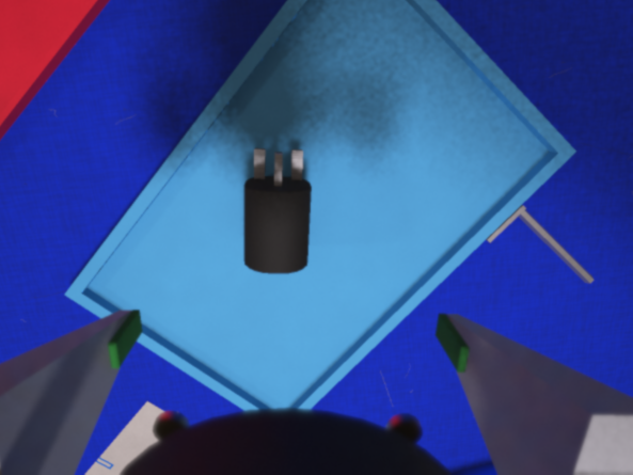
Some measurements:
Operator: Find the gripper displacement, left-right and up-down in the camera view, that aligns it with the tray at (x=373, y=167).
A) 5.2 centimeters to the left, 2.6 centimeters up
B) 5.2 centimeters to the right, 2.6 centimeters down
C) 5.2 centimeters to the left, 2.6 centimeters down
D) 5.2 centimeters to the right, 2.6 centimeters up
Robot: D) 5.2 centimeters to the right, 2.6 centimeters up
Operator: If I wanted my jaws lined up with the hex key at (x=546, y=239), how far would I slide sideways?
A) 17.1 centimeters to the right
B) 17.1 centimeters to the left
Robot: A) 17.1 centimeters to the right
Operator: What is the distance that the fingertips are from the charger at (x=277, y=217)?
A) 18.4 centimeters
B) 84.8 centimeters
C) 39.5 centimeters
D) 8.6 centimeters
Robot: D) 8.6 centimeters
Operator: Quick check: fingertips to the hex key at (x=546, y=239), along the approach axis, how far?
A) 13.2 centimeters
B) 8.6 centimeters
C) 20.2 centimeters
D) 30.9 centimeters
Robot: A) 13.2 centimeters
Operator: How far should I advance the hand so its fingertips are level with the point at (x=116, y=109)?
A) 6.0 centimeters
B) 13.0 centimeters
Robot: B) 13.0 centimeters
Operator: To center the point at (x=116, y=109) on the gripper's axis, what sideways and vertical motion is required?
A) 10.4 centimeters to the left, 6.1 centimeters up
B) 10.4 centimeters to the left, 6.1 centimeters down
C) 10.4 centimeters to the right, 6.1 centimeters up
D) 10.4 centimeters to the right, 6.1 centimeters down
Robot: A) 10.4 centimeters to the left, 6.1 centimeters up
